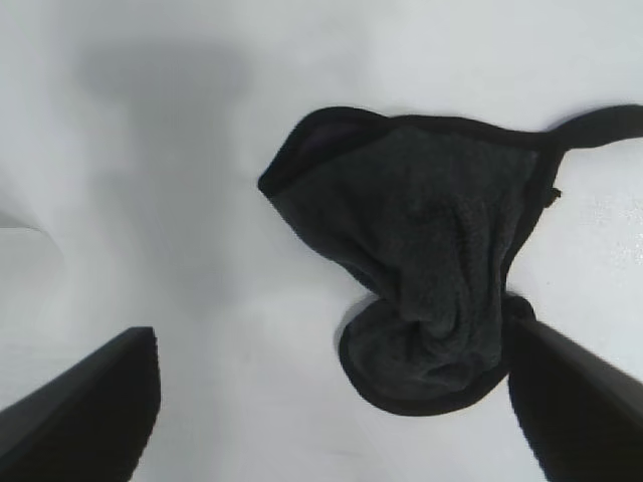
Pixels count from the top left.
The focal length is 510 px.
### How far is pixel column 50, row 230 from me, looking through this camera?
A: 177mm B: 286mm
B

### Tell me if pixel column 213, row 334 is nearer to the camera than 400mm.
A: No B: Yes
B

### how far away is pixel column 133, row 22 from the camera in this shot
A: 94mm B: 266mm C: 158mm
B

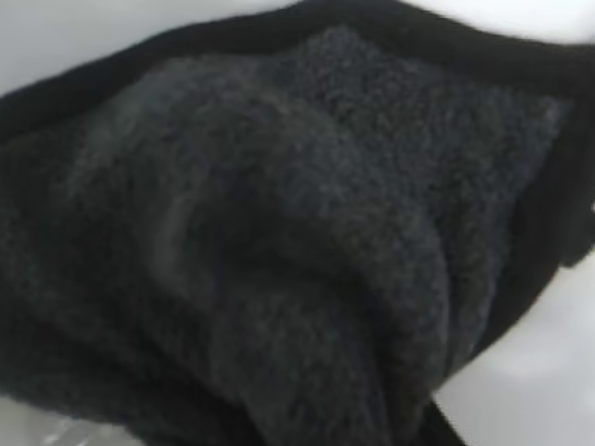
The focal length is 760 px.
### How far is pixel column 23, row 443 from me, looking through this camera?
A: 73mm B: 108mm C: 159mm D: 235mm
C

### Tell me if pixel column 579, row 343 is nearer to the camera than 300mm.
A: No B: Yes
B

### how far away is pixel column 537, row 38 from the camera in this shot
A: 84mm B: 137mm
B

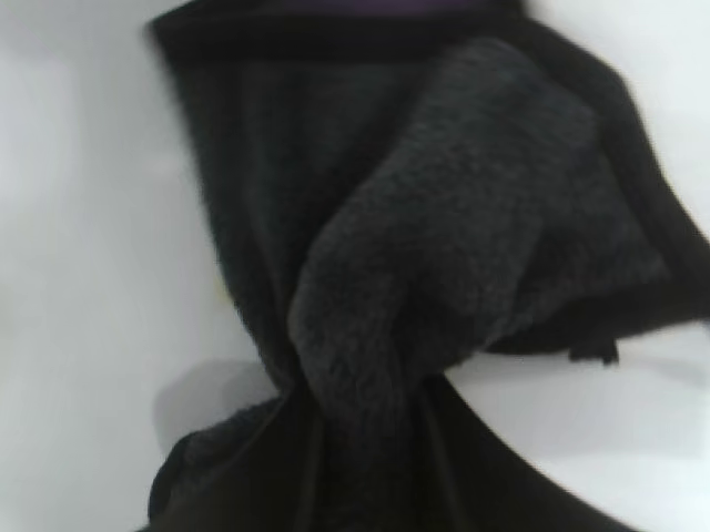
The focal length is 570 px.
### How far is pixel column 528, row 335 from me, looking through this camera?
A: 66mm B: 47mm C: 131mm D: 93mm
C

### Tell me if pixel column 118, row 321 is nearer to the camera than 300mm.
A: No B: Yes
B

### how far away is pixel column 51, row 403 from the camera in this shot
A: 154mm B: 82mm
A

